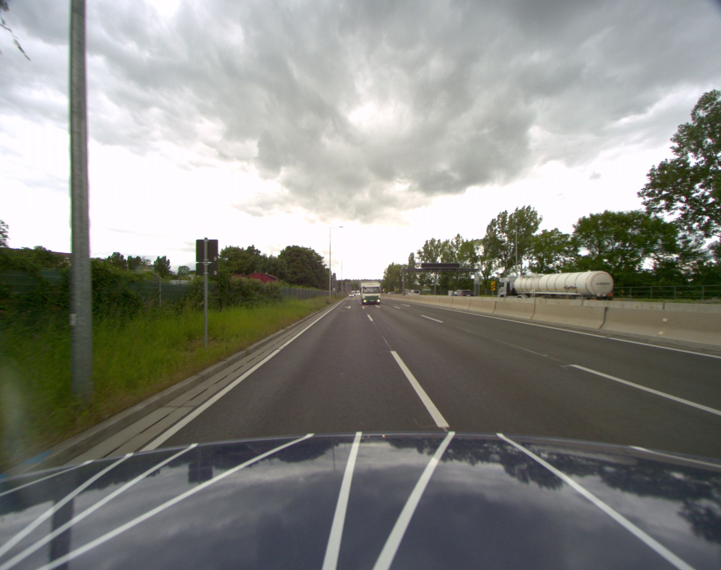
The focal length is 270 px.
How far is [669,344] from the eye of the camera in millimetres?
6849

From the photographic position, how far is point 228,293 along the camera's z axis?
651 inches

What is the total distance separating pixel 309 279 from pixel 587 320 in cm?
6336

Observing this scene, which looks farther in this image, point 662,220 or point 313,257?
point 313,257

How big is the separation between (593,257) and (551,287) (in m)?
15.0

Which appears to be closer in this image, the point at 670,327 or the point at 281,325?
the point at 670,327

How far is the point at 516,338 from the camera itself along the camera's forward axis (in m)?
8.80

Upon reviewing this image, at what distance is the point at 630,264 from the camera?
32.5 m

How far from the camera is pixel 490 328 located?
10.9 m

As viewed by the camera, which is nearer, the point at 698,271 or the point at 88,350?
the point at 88,350

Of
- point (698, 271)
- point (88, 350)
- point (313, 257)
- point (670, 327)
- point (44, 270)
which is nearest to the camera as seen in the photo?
point (88, 350)

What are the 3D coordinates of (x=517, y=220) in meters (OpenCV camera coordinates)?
(27.69, -11.24, 49.20)

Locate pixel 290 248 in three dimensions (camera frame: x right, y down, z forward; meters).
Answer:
(-17.40, -8.91, 68.30)

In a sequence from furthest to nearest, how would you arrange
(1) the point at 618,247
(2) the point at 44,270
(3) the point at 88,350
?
(1) the point at 618,247, (2) the point at 44,270, (3) the point at 88,350

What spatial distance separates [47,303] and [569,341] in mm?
13740

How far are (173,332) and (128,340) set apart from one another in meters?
1.23

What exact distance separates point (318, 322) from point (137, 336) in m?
9.62

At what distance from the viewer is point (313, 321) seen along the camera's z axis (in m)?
16.1

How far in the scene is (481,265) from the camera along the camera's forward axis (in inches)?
2594

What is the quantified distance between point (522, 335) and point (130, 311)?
1265 centimetres

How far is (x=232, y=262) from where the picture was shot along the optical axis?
53583 millimetres

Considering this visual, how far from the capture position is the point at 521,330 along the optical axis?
33.7 ft

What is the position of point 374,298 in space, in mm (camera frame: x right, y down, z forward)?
(1823, 1875, 36276)
